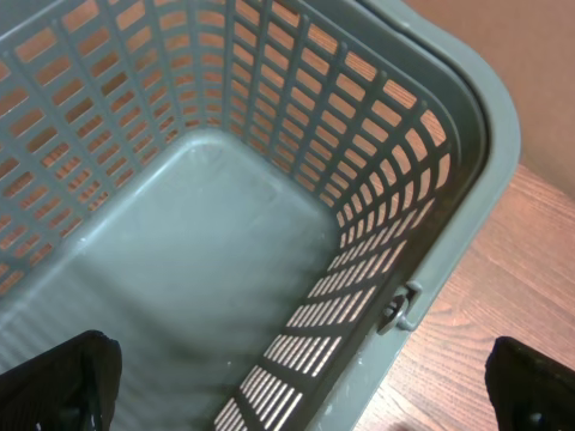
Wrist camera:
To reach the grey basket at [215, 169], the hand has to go left.
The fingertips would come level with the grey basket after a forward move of 37.1 centimetres.
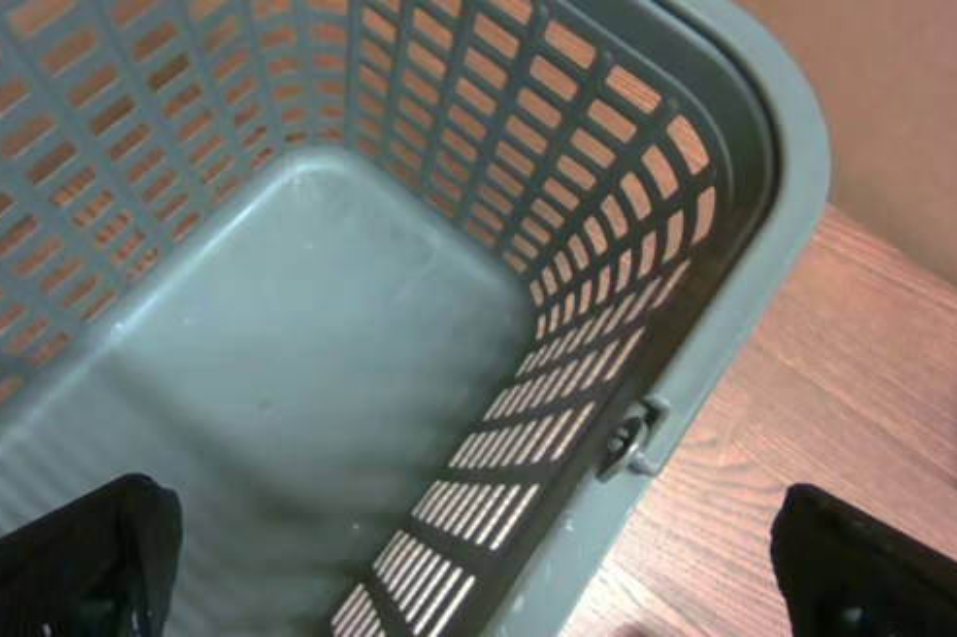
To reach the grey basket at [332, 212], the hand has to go left.
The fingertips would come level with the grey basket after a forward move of 37.0 centimetres.
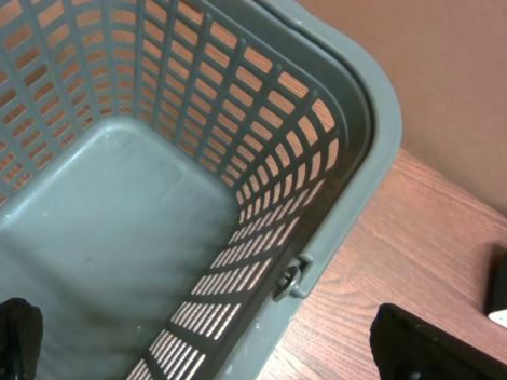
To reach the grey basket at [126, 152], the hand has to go left.
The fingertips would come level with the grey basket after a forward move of 37.1 centimetres.
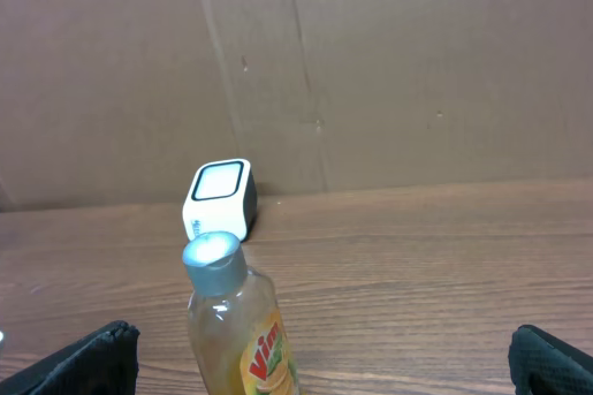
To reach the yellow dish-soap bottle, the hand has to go left.
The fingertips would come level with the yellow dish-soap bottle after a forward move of 8.9 centimetres.
